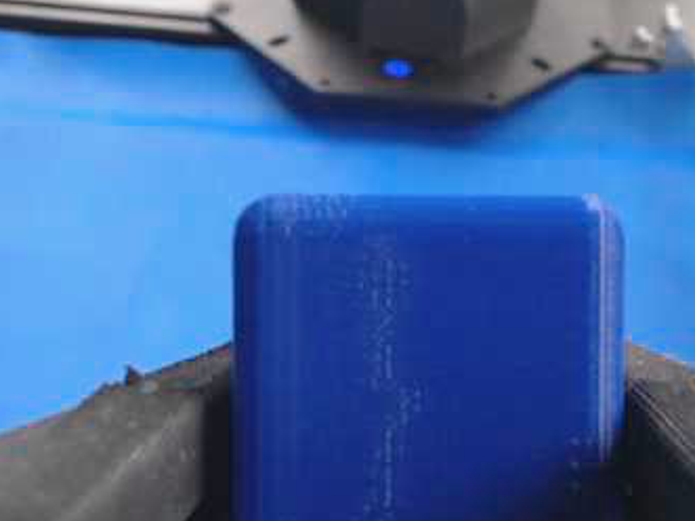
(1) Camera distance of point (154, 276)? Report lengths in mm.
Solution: 563 mm.
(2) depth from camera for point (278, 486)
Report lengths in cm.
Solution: 12.4 cm.
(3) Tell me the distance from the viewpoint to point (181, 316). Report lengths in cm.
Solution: 54.8 cm.
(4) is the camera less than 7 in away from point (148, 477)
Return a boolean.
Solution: True
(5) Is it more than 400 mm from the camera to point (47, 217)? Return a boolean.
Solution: True
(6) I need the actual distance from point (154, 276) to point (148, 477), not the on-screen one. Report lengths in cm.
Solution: 45.2 cm.
